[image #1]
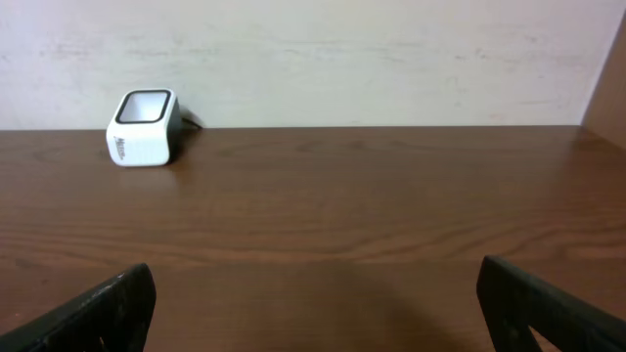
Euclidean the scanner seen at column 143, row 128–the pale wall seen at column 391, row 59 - 16 in
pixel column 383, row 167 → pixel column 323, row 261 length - 8 in
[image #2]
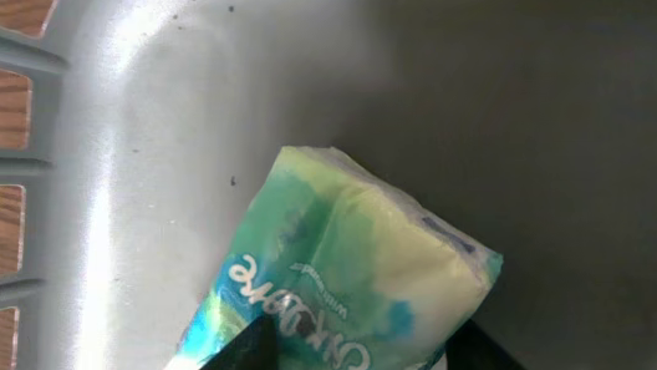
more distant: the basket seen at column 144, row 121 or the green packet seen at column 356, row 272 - The basket
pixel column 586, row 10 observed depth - 3 in
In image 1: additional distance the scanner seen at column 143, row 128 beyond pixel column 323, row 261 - 6 in
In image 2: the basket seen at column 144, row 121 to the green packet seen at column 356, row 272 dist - 3 in
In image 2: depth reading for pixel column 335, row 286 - 3 in
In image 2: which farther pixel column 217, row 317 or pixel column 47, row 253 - Pixel column 47, row 253
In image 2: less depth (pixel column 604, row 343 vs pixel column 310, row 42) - Pixel column 604, row 343
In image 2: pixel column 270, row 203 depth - 3 in
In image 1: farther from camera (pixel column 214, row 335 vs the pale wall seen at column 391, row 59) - The pale wall seen at column 391, row 59
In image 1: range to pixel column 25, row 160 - 20 in
